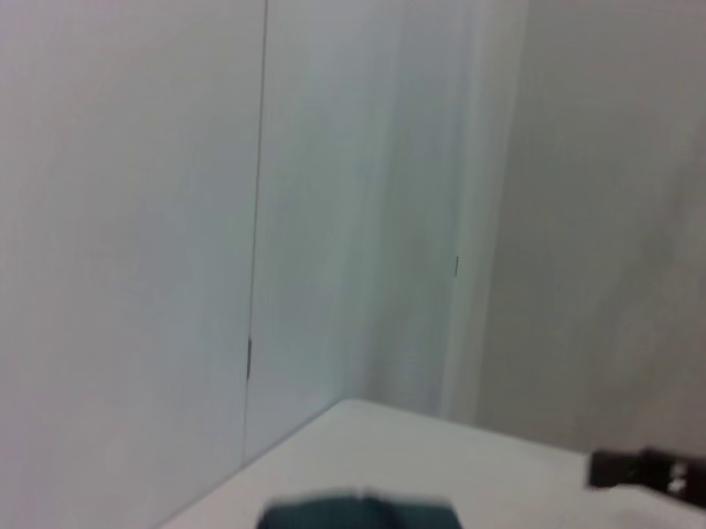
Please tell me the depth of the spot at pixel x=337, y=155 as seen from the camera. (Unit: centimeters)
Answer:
From the lens, the spot at pixel x=337, y=155 is about 77.1 centimeters away.
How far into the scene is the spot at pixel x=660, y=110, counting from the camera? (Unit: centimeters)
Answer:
The distance between the lens and the spot at pixel x=660, y=110 is 137.2 centimeters.
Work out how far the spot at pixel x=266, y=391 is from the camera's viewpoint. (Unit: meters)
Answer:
The z-distance from the camera to the spot at pixel x=266, y=391 is 0.735 meters.
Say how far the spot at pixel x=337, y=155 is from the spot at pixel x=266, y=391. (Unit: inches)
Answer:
As the crow flies, the spot at pixel x=337, y=155 to the spot at pixel x=266, y=391 is 10.9 inches.
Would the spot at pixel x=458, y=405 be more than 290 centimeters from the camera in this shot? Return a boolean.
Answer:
false
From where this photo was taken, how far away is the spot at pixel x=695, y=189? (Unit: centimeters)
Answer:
Seen from the camera, the spot at pixel x=695, y=189 lies at a depth of 138.9 centimeters.
